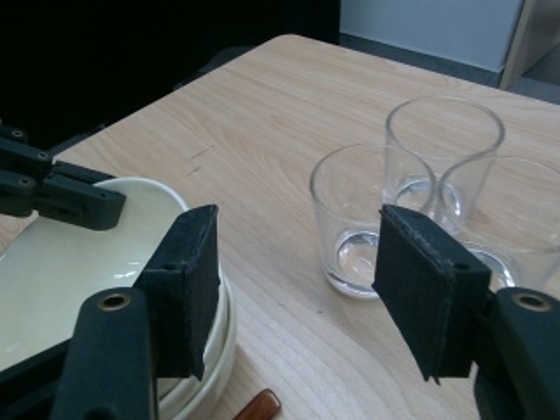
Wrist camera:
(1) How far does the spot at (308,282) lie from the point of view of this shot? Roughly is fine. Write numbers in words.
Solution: twenty-eight centimetres
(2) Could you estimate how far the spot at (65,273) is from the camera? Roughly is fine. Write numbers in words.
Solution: twenty-two centimetres
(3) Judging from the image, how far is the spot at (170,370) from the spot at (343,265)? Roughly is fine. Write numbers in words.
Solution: eighteen centimetres
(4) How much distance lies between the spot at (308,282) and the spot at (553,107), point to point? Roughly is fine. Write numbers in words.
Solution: thirty-two centimetres
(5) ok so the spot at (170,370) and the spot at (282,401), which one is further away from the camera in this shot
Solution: the spot at (282,401)
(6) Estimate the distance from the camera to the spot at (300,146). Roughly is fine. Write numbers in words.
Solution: forty centimetres
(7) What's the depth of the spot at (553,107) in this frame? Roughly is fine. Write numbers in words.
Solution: thirty-nine centimetres
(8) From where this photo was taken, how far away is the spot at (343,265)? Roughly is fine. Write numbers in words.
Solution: twenty-four centimetres
